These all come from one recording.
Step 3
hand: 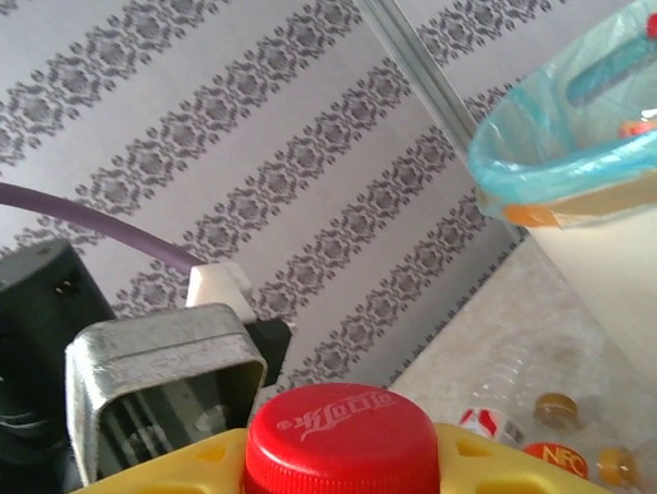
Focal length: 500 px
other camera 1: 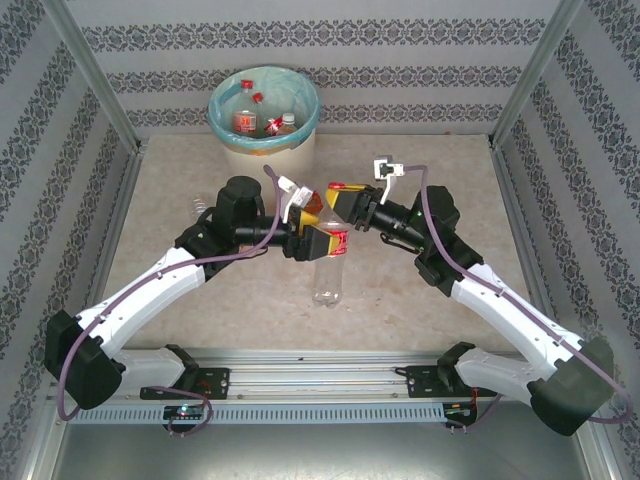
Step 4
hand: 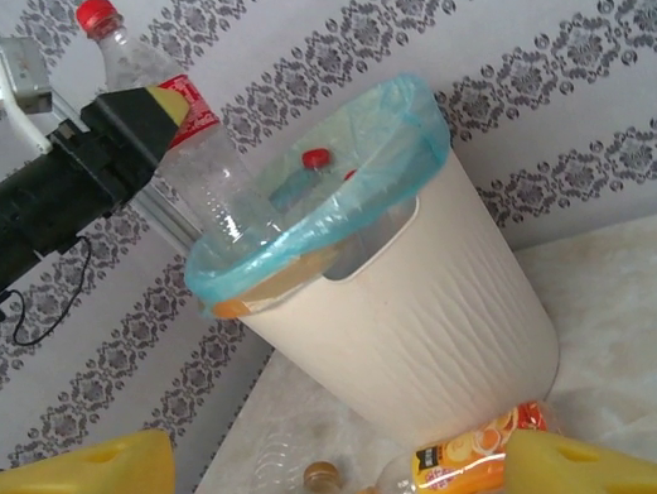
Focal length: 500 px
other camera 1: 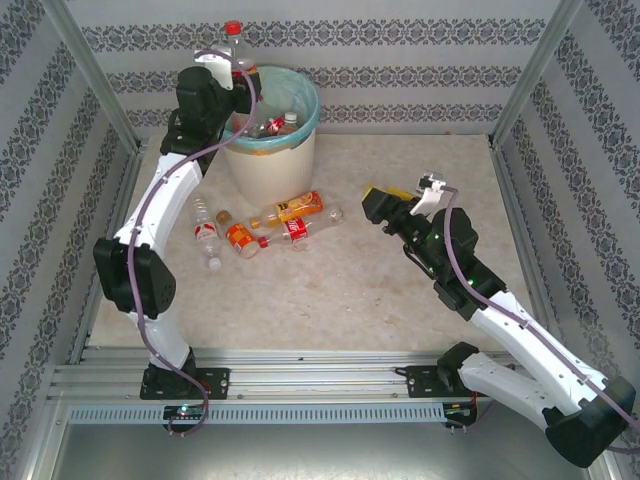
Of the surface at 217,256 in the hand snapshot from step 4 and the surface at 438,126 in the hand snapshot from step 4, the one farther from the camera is the surface at 217,256 in the hand snapshot from step 4.
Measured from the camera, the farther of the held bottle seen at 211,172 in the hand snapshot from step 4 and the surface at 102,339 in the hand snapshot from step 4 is the surface at 102,339 in the hand snapshot from step 4.
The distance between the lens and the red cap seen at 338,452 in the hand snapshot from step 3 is 74 mm.
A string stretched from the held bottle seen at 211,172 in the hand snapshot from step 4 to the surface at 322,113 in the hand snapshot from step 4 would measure 277 mm.
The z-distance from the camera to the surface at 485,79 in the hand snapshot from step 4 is 540 mm.
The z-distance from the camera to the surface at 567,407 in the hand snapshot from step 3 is 473 mm.
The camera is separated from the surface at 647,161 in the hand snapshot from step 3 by 237 mm.
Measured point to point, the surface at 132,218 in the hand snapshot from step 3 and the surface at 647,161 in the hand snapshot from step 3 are 609 mm apart.
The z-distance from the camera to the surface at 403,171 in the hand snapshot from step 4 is 344 mm.
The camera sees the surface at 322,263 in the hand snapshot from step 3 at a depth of 782 mm.
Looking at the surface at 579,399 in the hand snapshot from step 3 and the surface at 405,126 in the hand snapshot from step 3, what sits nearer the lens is the surface at 579,399 in the hand snapshot from step 3.
